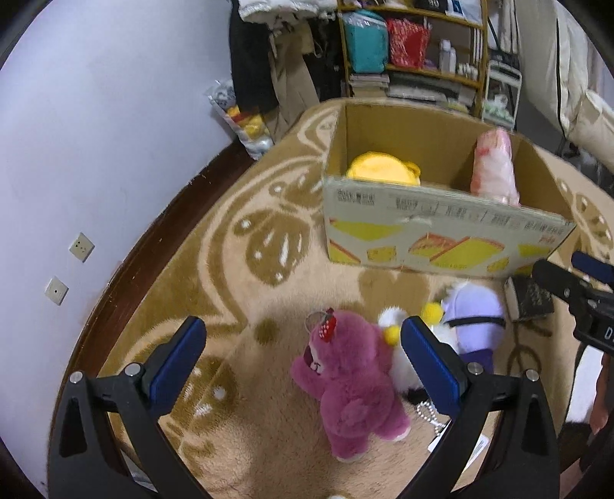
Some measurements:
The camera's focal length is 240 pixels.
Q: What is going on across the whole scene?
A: An open cardboard box with a yellow item and a pink item inside sits on a tan patterned cloth, with several soft toys lying in front of it. Dark gripper arms with blue pads come in from the bottom and right edges. Behind are a shelf holding various items, some hanging clothes and a pale wall with two outlets.
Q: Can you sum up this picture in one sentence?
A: Black robotic grippers reach over a patterned tan cloth where plush toys lie in front of an open cardboard box.
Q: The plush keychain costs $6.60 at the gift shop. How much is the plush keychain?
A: $6.60
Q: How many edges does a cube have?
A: 12 edges
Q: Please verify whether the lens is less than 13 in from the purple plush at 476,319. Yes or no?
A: Yes.
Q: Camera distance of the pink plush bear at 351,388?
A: Maybe 5.2 in.
